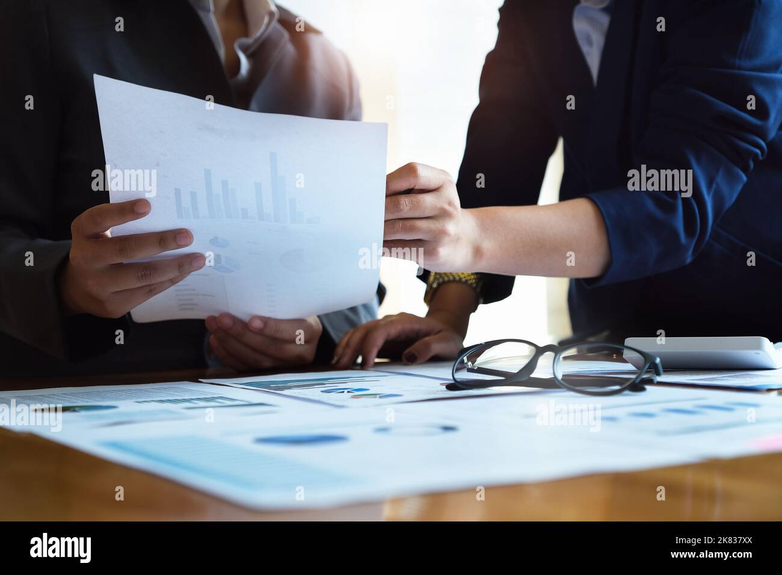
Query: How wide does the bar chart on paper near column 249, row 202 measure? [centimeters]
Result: ~26.6 centimeters
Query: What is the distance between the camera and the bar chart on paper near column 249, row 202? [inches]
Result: ~34.8 inches
